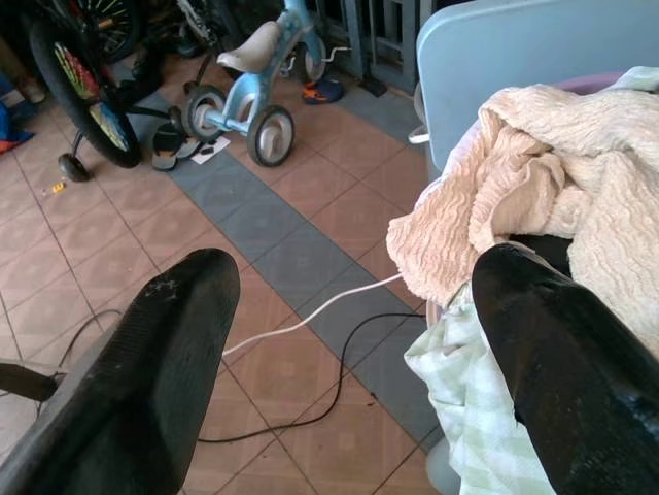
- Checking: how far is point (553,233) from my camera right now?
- About 254 mm.
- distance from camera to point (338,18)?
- About 1275 mm.
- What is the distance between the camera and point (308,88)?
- About 1284 mm.
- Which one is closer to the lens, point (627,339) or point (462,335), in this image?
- Point (627,339).
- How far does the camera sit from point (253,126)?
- About 1075 mm.
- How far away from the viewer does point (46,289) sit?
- About 1087 mm.
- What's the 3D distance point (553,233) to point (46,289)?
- About 1225 mm.
